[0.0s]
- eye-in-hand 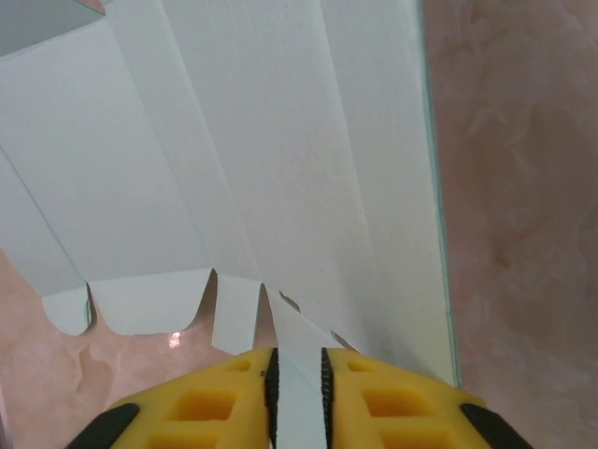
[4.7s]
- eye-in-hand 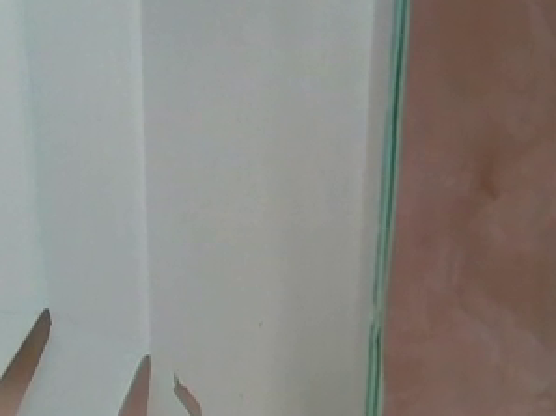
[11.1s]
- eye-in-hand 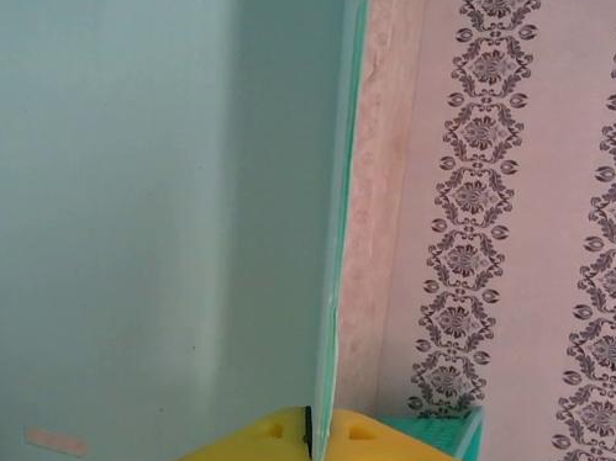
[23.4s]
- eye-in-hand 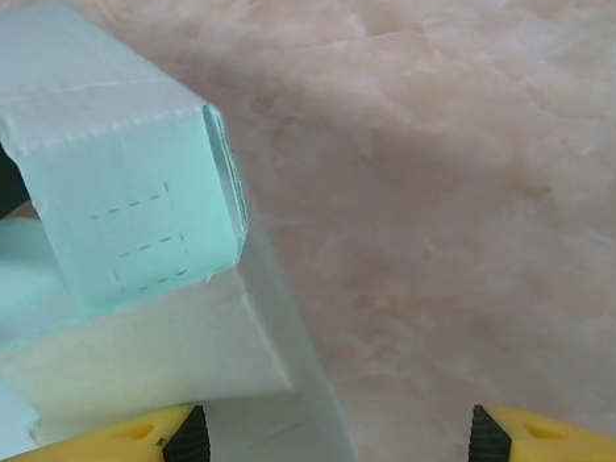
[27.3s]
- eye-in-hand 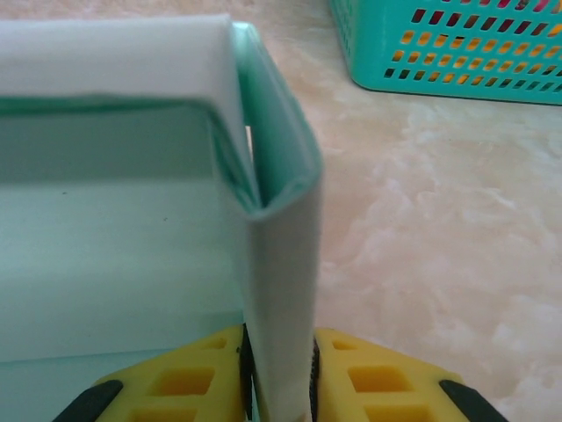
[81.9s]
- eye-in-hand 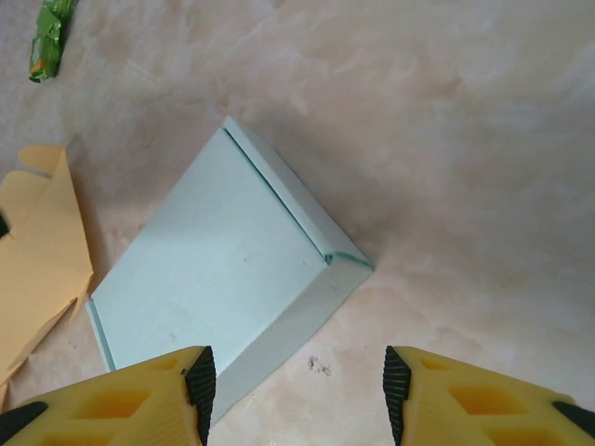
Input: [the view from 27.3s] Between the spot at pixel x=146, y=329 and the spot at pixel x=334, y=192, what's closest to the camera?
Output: The spot at pixel x=146, y=329, it seems.
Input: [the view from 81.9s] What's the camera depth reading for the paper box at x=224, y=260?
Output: 177 mm from the camera.
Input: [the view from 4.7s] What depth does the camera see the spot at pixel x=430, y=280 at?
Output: It's roughly 269 mm from the lens.
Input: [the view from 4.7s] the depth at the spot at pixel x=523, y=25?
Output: The depth is 262 mm.
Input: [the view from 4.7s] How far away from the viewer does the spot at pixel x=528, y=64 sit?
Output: Maybe 265 mm.
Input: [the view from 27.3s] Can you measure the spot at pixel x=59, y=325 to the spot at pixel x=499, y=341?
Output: Estimated: 178 mm.
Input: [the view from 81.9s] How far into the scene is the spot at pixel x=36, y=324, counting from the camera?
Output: That's 323 mm.
